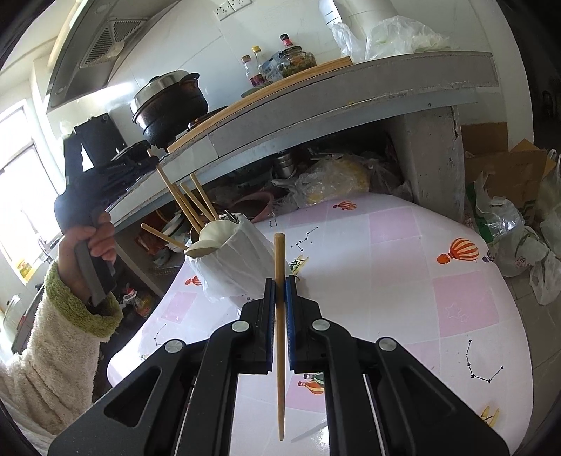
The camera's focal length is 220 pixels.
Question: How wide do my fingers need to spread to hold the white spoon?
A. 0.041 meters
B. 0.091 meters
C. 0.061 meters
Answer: A

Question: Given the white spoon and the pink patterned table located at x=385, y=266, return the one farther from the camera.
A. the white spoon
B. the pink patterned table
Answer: B

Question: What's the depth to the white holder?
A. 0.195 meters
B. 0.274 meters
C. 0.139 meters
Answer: B

